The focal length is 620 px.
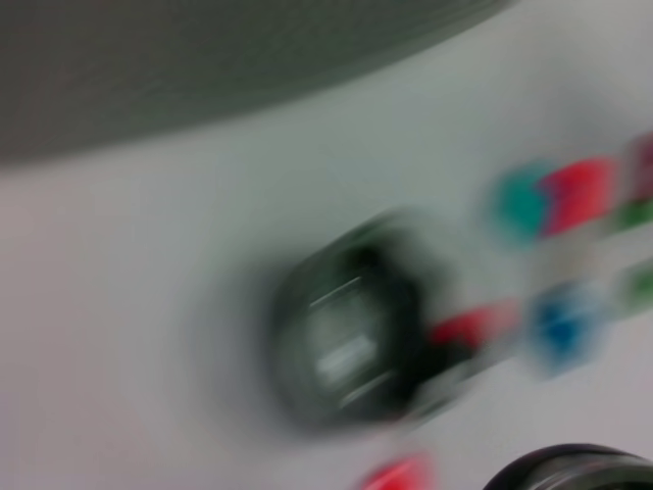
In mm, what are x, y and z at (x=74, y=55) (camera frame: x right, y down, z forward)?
(-78, -62, 201)

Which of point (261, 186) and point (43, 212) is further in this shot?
point (261, 186)

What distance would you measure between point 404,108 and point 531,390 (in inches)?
6.01

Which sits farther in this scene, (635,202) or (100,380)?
(635,202)

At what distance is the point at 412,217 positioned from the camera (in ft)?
0.984

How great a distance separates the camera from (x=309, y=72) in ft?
0.895

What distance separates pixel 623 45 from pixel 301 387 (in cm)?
32.6

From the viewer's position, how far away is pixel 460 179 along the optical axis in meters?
0.320

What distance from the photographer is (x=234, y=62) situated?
0.238m

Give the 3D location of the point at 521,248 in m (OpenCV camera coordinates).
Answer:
(0.106, -0.001, 0.327)

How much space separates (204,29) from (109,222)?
0.079 metres

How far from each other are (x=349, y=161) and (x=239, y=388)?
11.7 centimetres

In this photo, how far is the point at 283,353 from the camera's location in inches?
9.83

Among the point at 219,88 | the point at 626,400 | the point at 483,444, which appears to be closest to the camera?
the point at 219,88

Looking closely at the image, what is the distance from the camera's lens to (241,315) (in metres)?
0.247

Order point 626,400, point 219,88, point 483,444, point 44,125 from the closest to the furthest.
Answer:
point 44,125, point 219,88, point 483,444, point 626,400

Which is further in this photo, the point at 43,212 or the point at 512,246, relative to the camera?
the point at 512,246

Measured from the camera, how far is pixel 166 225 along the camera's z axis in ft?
0.799

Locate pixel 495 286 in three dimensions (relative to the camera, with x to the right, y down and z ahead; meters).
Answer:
(0.088, 0.018, 0.312)

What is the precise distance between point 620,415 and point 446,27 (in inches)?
8.71

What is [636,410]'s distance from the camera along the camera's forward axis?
0.335m

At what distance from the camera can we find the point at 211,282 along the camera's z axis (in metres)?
0.245

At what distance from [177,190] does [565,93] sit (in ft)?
0.817
